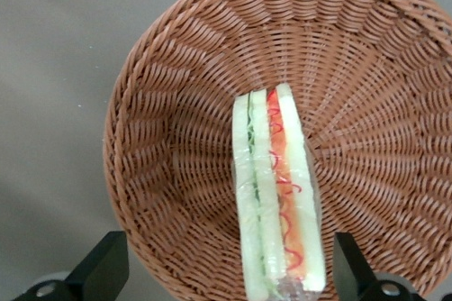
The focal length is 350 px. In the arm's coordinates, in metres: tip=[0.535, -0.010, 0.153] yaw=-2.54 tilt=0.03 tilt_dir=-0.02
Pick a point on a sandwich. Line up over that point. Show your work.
Sandwich: at (275, 203)
Spot straight below the gripper: (241, 191)
Offset right in the picture ≈ 0.022 m
Offset up in the picture ≈ -0.004 m
Picture right, in the arm's axes = (cos(yaw), sin(yaw)) = (cos(-2.54), sin(-2.54)) = (-0.824, -0.566)
Picture up, in the arm's axes = (-sin(yaw), cos(yaw)) = (0.566, -0.824)
Move = offset right × picture right + offset up × picture up = 0.022 × (-0.824, -0.566) + (-0.004) × (0.566, -0.824) = (-0.020, -0.009) m
Goal = tip + move = (0.535, -0.010) + (-0.020, -0.009) = (0.515, -0.019) m
Distance to move = √((-0.020)² + (-0.009)²) = 0.022 m
Lined up already (within 0.02 m)? 0.022 ≥ 0.02, so no
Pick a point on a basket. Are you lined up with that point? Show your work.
Basket: at (148, 130)
Spot straight below the gripper: (241, 191)
Offset right in the picture ≈ -0.079 m
Offset up in the picture ≈ 0.031 m
Picture right, in the arm's axes = (cos(yaw), sin(yaw)) = (cos(-2.54), sin(-2.54)) = (-0.824, -0.566)
Picture up, in the arm's axes = (-sin(yaw), cos(yaw)) = (0.566, -0.824)
Move = offset right × picture right + offset up × picture up = -0.079 × (-0.824, -0.566) + 0.031 × (0.566, -0.824) = (0.083, 0.019) m
Goal = tip + move = (0.535, -0.010) + (0.083, 0.019) = (0.618, 0.009) m
Distance to move = √(0.083² + 0.019²) = 0.085 m
Lined up (within 0.02 m)? 0.085 ≥ 0.02, so no
